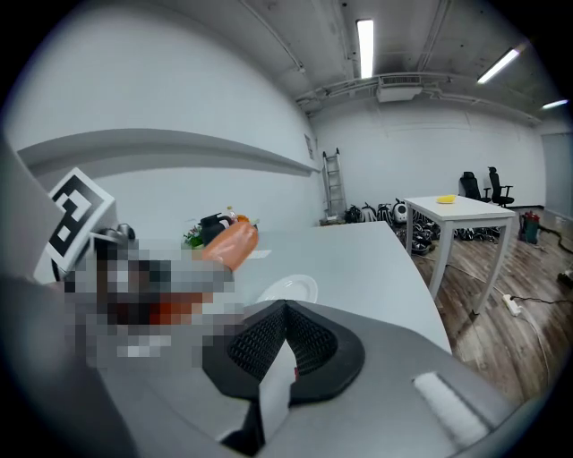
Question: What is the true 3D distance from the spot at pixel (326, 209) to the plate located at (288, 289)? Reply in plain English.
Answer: Just about 3.05 m.

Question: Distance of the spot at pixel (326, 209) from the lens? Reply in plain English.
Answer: Around 3.14 m.

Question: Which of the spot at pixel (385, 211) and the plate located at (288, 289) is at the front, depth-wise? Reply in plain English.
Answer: That's the plate located at (288, 289).

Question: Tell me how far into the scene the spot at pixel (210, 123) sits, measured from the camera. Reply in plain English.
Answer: Somewhere near 0.67 m.

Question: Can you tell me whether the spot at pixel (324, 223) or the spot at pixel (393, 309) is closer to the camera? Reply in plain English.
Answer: Looks like the spot at pixel (393, 309).

